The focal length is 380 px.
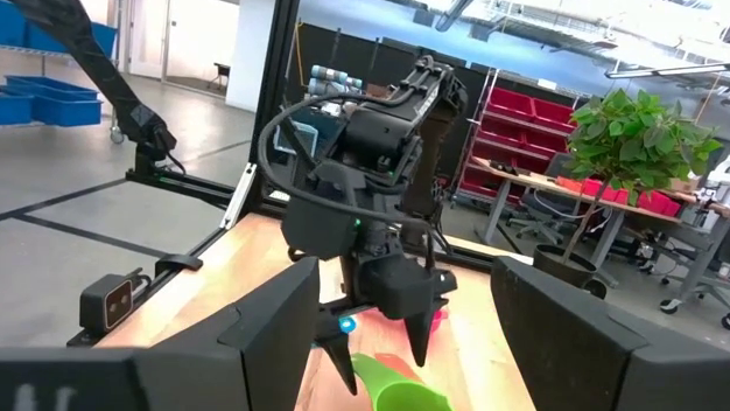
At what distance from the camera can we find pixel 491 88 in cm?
420.9

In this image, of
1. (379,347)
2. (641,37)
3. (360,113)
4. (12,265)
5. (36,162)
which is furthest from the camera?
(641,37)

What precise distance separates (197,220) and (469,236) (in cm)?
232.3

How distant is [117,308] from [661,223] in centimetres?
404.7

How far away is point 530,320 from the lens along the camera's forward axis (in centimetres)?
8.4

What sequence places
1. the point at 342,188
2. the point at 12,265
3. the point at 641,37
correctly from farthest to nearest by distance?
the point at 641,37
the point at 12,265
the point at 342,188

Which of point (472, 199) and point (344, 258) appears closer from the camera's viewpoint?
point (344, 258)

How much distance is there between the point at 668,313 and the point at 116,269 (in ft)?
12.507

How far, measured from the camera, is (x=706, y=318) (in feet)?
9.978

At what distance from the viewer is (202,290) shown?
0.514 metres

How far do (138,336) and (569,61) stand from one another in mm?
5531

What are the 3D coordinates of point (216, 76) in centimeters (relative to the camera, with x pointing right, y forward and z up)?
(-200.6, 512.0, 173.8)

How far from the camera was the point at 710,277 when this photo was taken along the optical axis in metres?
3.021

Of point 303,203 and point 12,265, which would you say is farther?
point 12,265

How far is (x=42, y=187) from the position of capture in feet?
8.015

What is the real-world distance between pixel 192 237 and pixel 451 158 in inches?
113.10

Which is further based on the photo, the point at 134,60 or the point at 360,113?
the point at 134,60

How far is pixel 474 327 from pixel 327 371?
0.886 ft

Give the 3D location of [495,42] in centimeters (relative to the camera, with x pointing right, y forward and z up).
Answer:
(163.5, 474.0, 204.3)

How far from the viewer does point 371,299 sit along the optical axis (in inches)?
13.96

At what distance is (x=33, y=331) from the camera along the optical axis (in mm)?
1381

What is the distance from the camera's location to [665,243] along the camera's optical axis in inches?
135.66

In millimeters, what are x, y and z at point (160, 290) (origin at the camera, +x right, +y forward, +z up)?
(-266, 492, -110)
